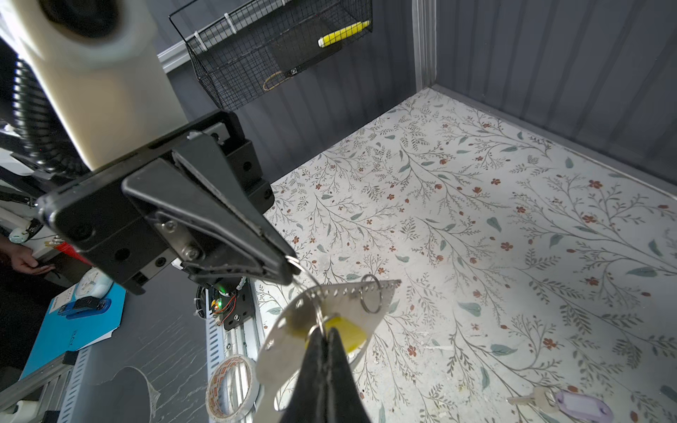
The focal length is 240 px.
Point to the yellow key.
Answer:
(346, 332)

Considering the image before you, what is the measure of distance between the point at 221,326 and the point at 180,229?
0.480m

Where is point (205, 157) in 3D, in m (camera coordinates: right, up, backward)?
(-0.059, 0.023, -0.115)

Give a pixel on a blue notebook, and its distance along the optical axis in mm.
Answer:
(84, 330), 642 mm

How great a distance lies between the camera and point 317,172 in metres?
0.711

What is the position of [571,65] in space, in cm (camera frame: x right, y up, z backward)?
(45.9, 25.1, -44.6)

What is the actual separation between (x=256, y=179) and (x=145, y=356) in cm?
61.3

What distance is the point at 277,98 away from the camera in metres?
0.674

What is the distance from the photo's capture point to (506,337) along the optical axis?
1.128ft

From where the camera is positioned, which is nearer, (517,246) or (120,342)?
(517,246)

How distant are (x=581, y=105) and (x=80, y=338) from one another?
1.272 m

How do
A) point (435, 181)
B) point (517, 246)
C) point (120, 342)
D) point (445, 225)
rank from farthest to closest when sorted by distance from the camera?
point (120, 342) > point (435, 181) > point (445, 225) > point (517, 246)

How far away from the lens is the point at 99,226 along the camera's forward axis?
0.344 feet

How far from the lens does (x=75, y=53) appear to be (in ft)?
0.262

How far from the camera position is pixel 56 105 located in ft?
0.295

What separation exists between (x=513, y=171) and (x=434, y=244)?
226 millimetres

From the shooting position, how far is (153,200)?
0.329 feet

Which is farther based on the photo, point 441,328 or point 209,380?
point 209,380

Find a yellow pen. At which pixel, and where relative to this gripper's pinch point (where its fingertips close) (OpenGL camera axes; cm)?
(342, 32), offset (2.9, 38.5, -39.0)

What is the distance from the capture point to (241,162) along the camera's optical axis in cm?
15.7

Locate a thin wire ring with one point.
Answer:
[305,273]
